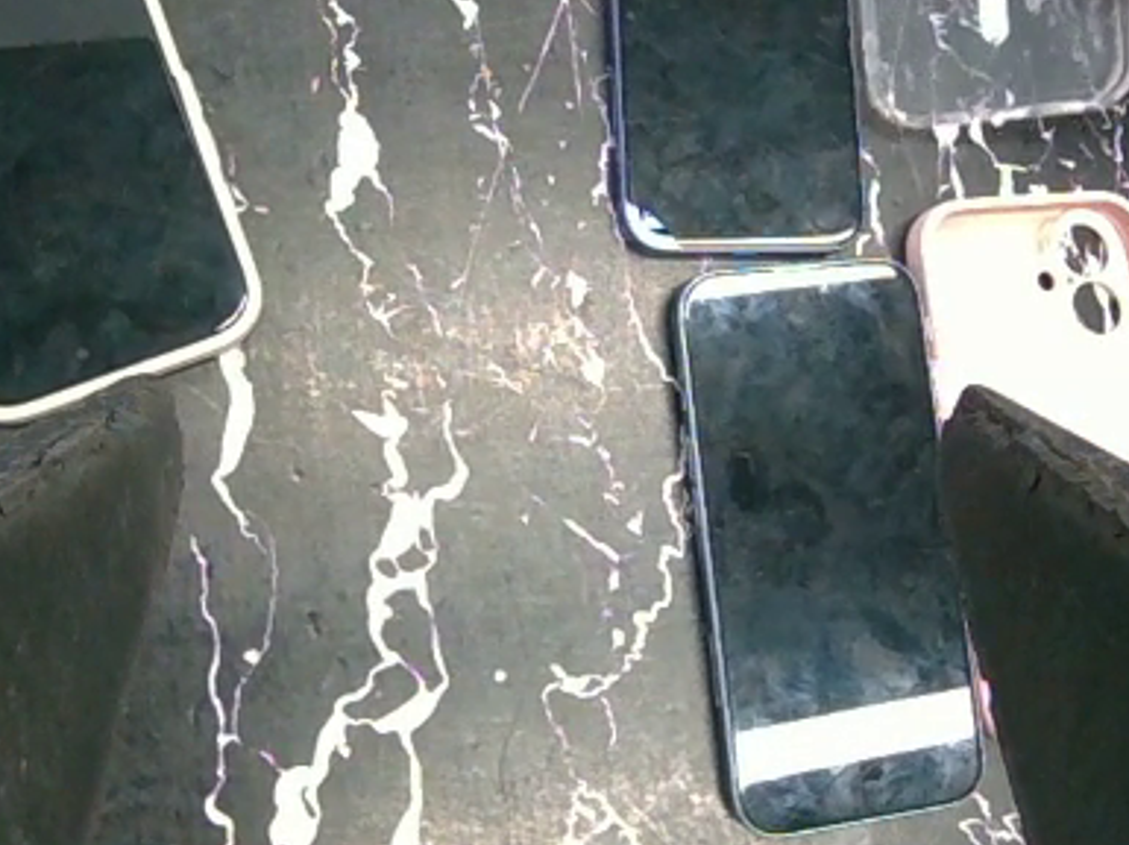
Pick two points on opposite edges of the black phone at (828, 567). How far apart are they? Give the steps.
Physical size ≈ 14.5 cm
Edges: (791, 269), (860, 819)
Size in pixels = sqrt((860 - 791)^2 + (819 - 269)^2) = 554 px
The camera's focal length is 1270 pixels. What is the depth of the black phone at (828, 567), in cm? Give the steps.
Depth = focal length * physical size / size in pixels = 1270 * 14.5 / 554 = 33.2 cm
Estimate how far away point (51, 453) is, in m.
0.116
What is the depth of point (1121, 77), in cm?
37.1
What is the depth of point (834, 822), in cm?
32.6
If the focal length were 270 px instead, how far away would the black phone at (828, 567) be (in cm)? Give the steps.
Depth = focal length * physical size / size in pixels = 270 * 14.5 / 554 = 7.1 cm
